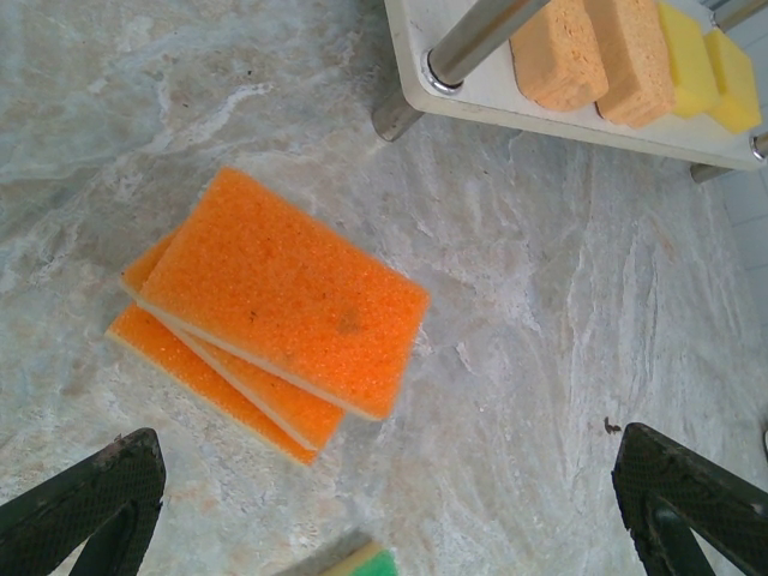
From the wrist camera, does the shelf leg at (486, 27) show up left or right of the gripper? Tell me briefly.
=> Pretty sure it's right.
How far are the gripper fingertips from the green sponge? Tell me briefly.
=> It measures 182 mm.
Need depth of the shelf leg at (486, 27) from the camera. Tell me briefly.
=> Close to 240 mm.
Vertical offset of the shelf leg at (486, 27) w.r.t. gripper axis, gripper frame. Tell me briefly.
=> You need 83 mm up.
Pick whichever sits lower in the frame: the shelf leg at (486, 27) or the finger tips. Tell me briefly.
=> In the frame, the finger tips appear lower than the shelf leg at (486, 27).
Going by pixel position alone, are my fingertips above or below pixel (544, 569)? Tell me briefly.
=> In the image, the fingertips are above pixel (544, 569).
